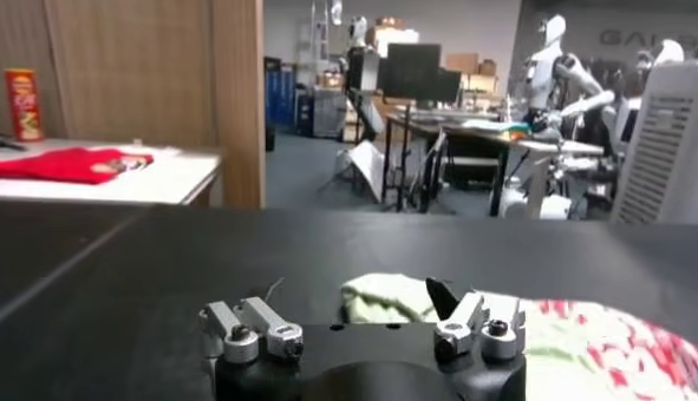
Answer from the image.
distance from the surface at (171,227) to the surface at (359,111) is roughly 135.5 inches
distance from the surface at (10,91) to the surface at (399,265) is roughly 48.9 inches
distance from the surface at (118,123) to the surface at (689,267) is roughly 61.2 inches
Of the surface at (359,111) and the surface at (118,123), the one farther from the camera is the surface at (359,111).
